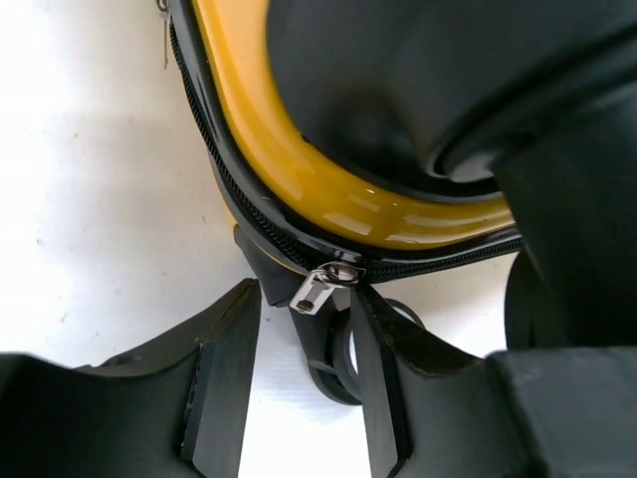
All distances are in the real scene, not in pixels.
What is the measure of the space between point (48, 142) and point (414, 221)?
0.722 ft

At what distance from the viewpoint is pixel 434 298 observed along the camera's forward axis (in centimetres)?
25.5

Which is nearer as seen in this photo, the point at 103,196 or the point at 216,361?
the point at 216,361

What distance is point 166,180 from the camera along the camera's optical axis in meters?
0.234

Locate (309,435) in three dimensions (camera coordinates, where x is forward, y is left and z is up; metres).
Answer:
(0.210, 0.000, -0.111)

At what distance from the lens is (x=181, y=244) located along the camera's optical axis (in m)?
0.225

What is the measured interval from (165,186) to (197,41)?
0.141 metres

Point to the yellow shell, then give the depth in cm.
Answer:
(299, 169), 11.1 cm

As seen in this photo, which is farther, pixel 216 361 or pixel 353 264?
pixel 353 264

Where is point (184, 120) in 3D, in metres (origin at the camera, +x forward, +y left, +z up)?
(0.248, 0.081, 0.076)

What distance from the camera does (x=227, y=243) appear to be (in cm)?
23.1

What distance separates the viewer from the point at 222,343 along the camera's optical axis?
0.283 feet

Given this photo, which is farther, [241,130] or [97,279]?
[97,279]

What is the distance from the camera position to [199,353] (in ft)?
0.252

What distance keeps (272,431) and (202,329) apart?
0.468 ft

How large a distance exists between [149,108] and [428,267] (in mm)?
205

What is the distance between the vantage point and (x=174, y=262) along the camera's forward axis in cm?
22.1

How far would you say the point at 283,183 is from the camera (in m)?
0.115
